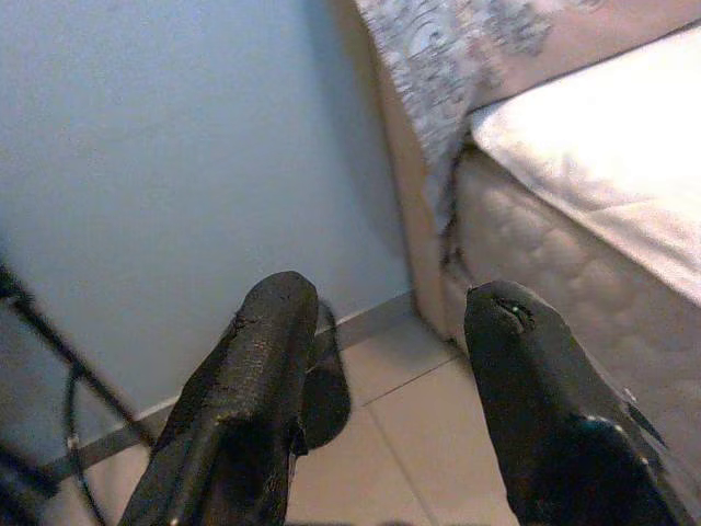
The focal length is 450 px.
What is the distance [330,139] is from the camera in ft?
2.717

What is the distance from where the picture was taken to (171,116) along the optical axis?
710 mm

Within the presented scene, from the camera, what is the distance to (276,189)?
0.829m

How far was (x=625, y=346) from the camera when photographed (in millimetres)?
530

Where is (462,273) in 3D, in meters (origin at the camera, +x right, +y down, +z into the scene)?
(0.205, 0.020, 0.848)

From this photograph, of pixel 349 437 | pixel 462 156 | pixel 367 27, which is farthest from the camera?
pixel 349 437

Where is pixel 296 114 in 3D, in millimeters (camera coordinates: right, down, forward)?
(-104, -262, 787)

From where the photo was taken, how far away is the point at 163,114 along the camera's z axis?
0.704 m

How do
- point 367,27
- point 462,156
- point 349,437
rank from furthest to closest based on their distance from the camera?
point 349,437
point 462,156
point 367,27

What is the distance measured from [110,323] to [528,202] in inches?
29.26

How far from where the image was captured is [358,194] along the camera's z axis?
0.891 meters

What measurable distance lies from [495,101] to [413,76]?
14.6cm

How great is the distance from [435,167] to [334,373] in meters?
0.508

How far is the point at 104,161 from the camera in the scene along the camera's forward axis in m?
0.702

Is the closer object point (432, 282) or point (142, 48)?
point (142, 48)

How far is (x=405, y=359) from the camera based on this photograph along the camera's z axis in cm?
97.8

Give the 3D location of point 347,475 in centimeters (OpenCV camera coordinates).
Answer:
(-1.3, 40.0, 83.6)

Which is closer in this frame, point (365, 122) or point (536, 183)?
point (536, 183)

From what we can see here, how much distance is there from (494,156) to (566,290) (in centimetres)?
21.1

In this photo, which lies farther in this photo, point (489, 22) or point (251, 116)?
point (251, 116)

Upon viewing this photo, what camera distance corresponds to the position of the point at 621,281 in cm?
50.2

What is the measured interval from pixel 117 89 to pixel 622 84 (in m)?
0.731

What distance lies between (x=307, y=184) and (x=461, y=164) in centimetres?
29.4
